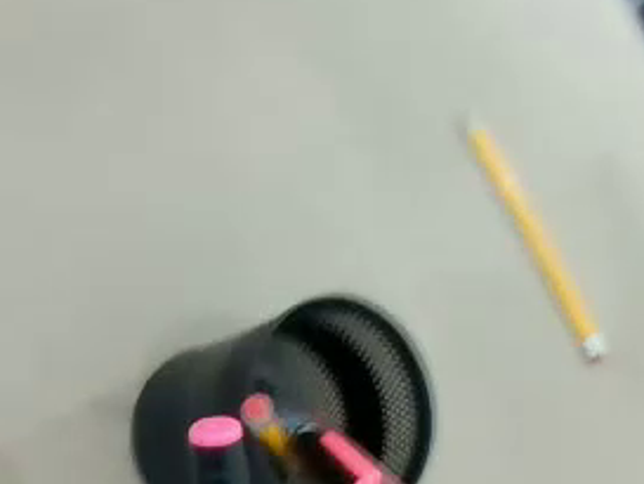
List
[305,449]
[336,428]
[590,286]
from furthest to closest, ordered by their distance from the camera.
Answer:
[590,286]
[336,428]
[305,449]

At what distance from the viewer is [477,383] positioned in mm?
482

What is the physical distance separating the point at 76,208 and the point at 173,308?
2.46 inches

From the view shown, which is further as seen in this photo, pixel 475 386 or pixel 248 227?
pixel 475 386

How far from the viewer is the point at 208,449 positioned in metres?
0.140

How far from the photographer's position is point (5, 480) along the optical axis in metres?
0.315

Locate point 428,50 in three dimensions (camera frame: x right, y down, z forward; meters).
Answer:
(0.069, -0.123, 0.538)

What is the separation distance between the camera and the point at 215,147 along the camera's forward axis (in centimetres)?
42.1

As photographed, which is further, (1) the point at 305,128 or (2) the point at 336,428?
(1) the point at 305,128

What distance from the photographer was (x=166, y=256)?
1.270ft

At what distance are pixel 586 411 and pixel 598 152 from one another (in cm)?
20.2

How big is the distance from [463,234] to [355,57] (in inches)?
4.79

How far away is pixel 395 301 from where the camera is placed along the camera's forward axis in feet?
1.514

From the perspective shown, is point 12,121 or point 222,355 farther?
point 12,121

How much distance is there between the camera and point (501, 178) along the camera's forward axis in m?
0.539

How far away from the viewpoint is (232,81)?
43.8 centimetres

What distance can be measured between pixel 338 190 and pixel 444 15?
0.175 metres

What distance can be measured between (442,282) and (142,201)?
18.4cm

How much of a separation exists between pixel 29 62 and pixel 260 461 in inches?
8.43

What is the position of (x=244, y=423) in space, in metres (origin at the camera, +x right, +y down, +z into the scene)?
(-0.025, 0.060, 0.278)

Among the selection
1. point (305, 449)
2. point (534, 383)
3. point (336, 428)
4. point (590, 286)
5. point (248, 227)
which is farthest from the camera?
point (590, 286)

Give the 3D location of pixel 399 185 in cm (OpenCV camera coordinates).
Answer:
(4.5, -3.3, 48.8)

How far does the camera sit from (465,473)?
45.6 cm
